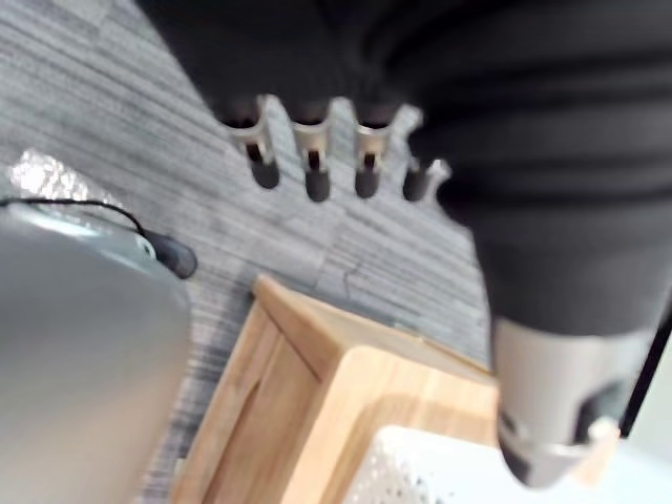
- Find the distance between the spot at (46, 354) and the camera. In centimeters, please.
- 12.3 centimeters.
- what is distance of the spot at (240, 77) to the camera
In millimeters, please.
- 73 millimeters.
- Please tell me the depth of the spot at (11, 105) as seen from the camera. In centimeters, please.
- 42.3 centimeters.
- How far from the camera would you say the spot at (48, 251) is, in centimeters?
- 14.3 centimeters.
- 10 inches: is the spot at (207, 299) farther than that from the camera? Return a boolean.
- True
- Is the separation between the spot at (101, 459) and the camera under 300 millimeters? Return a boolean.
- True
